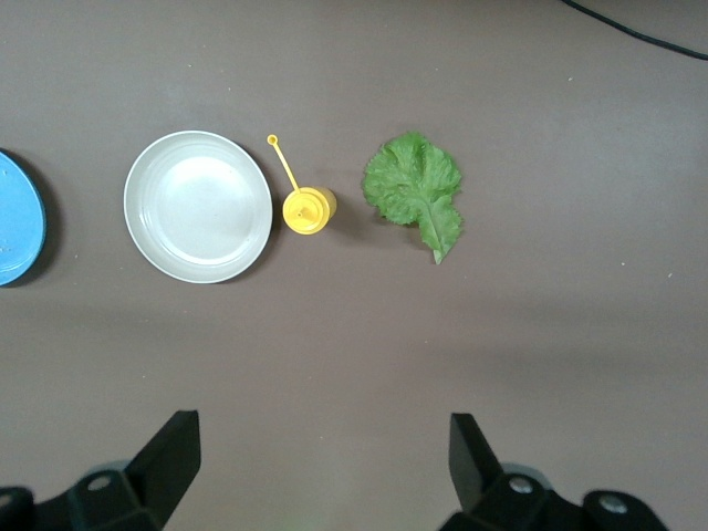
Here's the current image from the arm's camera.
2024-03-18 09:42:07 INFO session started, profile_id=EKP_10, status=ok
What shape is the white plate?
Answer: The white plate is round.
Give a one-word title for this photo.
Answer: Tabletop
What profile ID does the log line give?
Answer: EKP_10
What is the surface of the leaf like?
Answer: Wrinkled, with visible veins
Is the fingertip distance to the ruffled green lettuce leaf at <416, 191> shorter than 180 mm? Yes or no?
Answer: No.
